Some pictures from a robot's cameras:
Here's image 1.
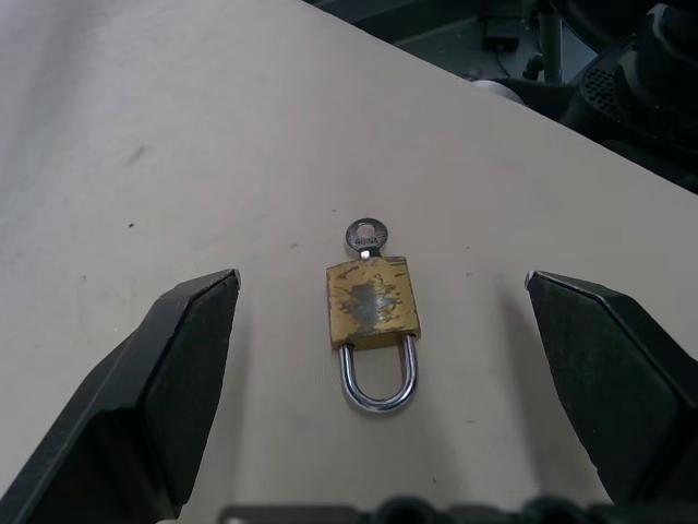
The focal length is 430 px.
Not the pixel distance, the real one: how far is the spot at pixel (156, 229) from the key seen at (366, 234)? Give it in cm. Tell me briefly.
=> Approximately 7.1 centimeters.
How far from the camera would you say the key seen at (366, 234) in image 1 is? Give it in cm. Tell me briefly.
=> Depth: 12.7 centimeters.
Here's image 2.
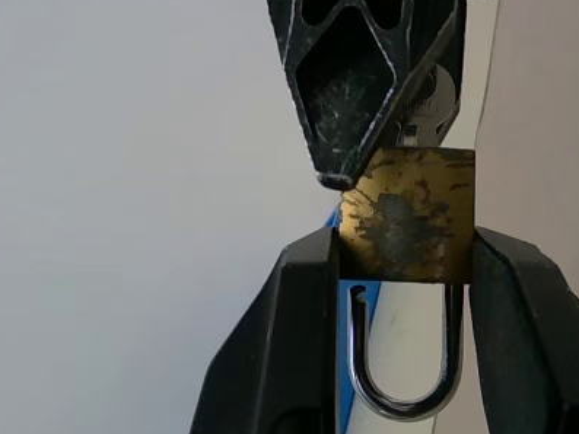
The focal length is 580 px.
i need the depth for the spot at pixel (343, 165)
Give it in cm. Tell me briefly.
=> It's 7.8 centimeters away.
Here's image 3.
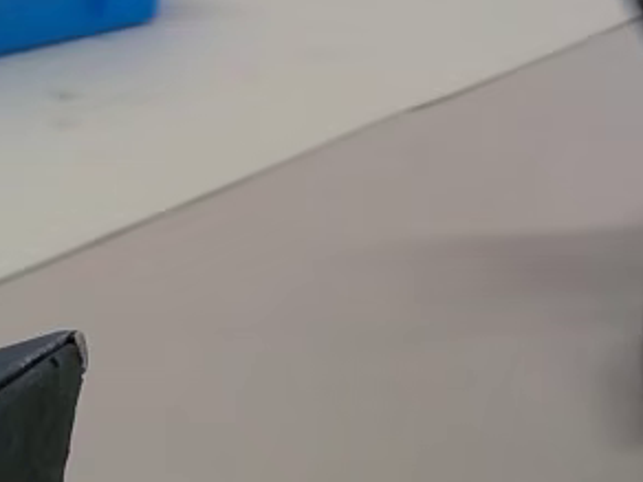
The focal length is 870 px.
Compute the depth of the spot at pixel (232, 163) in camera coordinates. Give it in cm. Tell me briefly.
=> I'd say 35.9 centimeters.
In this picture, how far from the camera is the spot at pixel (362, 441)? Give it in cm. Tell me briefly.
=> I'd say 22.4 centimeters.
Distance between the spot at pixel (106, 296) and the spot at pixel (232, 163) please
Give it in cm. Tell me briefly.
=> My estimate is 10.4 centimeters.
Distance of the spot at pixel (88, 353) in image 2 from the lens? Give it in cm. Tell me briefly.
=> Estimated at 63.2 centimeters.
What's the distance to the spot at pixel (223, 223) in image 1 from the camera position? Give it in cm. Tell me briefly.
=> 14.0 centimeters or so.
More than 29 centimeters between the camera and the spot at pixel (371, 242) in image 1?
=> Nope
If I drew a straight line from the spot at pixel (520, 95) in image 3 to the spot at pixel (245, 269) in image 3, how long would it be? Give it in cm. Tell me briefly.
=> 22.8 centimeters or so.
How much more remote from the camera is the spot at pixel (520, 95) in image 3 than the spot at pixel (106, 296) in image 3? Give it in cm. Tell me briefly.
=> 18.8 centimeters, approximately.
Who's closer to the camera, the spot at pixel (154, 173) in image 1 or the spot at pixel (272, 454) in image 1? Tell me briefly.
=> The spot at pixel (272, 454) in image 1, I think.
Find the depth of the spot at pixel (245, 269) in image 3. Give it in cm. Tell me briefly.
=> Around 29.2 centimeters.
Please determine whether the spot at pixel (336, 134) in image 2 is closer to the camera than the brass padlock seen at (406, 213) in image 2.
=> Yep
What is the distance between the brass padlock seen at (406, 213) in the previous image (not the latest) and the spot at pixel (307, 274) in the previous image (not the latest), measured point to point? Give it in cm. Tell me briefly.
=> About 2.5 centimeters.
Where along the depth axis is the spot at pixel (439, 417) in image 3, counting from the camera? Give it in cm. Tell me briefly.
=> About 23.7 centimeters.
